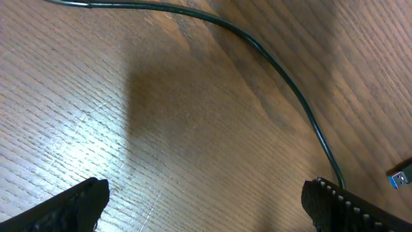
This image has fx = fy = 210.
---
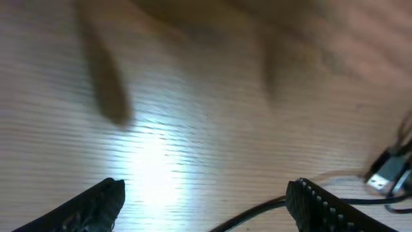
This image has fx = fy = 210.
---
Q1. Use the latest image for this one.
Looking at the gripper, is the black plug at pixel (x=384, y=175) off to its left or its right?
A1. right

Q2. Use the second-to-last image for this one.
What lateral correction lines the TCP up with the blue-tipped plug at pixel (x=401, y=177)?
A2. right: 19.1 cm

